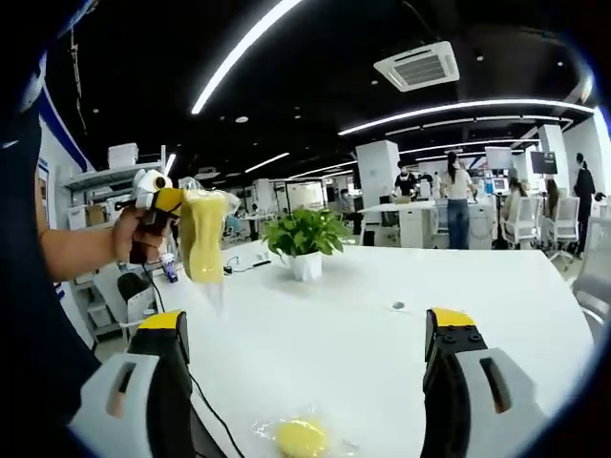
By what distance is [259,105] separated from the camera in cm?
279.2

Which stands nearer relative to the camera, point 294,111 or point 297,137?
point 294,111

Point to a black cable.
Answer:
(205, 405)

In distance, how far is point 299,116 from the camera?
3.415 metres

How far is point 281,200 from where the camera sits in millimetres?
5740

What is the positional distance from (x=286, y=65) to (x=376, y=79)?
4.186 feet

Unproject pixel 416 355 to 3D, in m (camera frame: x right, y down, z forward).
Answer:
(0.243, 0.289, 0.326)

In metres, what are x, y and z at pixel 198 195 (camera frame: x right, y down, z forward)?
(-0.104, -0.028, 0.171)

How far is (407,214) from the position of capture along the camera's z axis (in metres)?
2.906

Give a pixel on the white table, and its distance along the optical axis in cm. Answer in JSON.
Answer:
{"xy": [363, 324], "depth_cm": 49.5}

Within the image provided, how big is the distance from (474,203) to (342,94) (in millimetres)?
2595

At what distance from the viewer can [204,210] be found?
160 millimetres

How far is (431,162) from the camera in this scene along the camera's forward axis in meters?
5.451

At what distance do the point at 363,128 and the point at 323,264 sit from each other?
389.4 centimetres

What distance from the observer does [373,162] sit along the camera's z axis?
17.737ft

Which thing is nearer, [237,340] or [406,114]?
[237,340]

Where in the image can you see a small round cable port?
(398, 306)

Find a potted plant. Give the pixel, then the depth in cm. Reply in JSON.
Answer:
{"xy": [304, 240], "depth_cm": 77.0}

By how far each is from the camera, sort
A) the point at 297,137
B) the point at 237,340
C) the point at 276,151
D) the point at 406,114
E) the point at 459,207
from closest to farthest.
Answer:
the point at 237,340 < the point at 459,207 < the point at 406,114 < the point at 297,137 < the point at 276,151

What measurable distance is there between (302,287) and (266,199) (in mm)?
5121

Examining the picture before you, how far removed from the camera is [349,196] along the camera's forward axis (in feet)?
18.082
